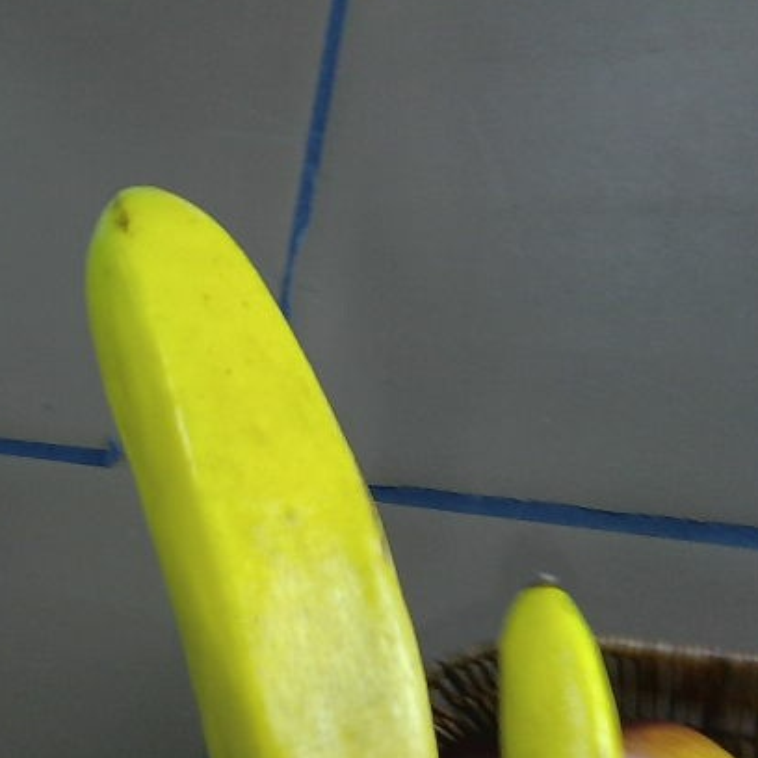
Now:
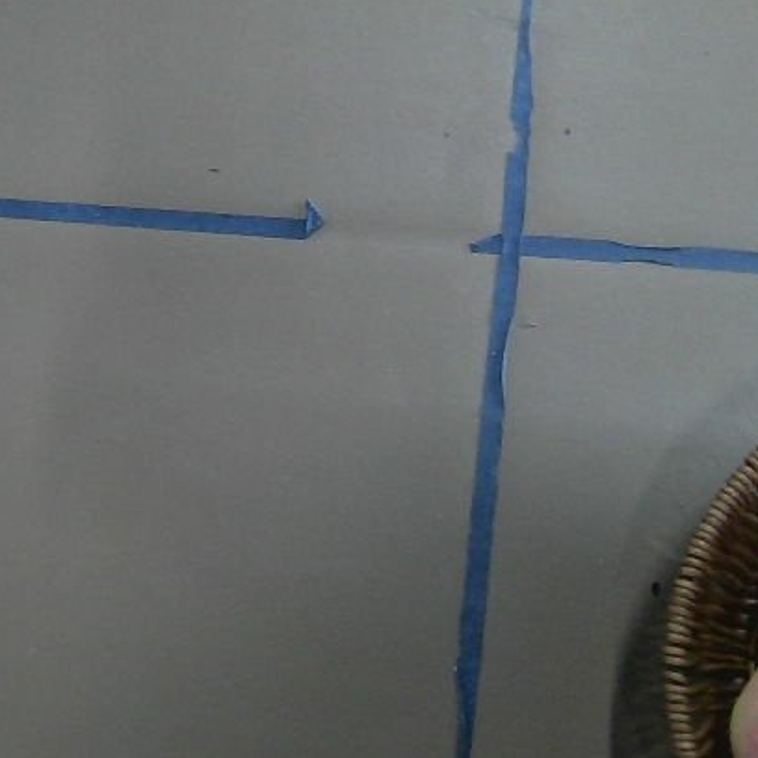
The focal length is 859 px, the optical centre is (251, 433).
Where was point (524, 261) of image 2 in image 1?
hidden
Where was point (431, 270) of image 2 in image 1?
hidden
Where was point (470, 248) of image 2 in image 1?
hidden
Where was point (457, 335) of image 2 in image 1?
hidden
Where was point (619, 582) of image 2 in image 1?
out of view
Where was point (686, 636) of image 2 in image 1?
out of view
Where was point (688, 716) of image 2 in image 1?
out of view
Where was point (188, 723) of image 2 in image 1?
out of view
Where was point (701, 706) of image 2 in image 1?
out of view
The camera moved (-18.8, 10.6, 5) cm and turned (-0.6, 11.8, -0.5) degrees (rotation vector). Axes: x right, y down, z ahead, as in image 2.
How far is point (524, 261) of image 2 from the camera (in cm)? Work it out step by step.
Same point in image 1: hidden, so can't triangulate
Depth by eye: about 38.8 cm
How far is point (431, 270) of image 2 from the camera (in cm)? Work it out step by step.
Same point in image 1: hidden, so can't triangulate
Depth by eye: about 39.3 cm
